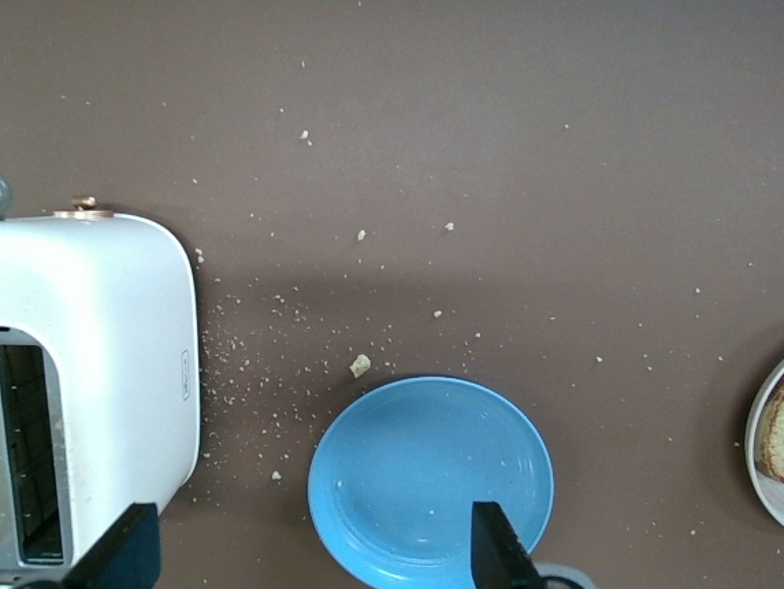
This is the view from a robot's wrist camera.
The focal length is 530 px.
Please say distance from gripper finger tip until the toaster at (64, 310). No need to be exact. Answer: 18 cm
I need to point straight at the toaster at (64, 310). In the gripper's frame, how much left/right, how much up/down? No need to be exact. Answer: left by 13 cm and up by 5 cm
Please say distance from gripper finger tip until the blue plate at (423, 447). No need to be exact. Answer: 29 cm
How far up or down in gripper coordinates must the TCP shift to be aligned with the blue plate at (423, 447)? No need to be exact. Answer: down by 7 cm
